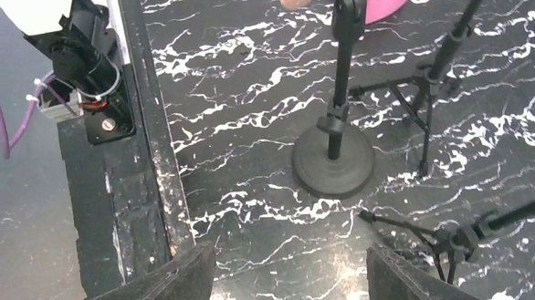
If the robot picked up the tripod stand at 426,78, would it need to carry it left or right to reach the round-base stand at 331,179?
left
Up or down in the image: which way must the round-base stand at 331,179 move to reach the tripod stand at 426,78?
up
